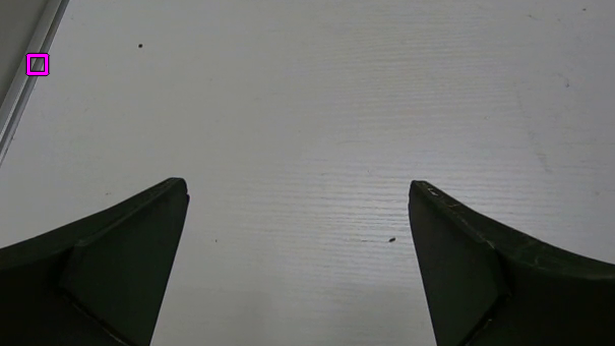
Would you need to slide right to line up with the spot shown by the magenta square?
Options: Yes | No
No
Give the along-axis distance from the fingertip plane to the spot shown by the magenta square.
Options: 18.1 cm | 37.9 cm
18.1 cm
